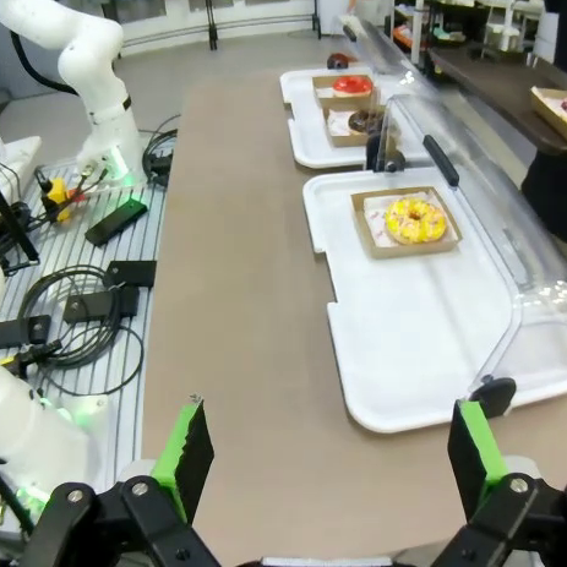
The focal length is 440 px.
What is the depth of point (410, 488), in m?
0.425
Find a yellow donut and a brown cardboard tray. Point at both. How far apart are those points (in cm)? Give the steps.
Yellow donut: at (415, 221), depth ≈ 65.1 cm
Brown cardboard tray: at (442, 245), depth ≈ 63.0 cm
Difference in the image plane ≈ 5.2 cm
Depth difference = 65.1 − 63.0 = 2.1 cm
Total distance = √(difference in the image plane² + depth difference²) = √(5.2² + 2.1²) = 5.6 cm
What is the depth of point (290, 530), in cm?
40.1
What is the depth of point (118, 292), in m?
0.790
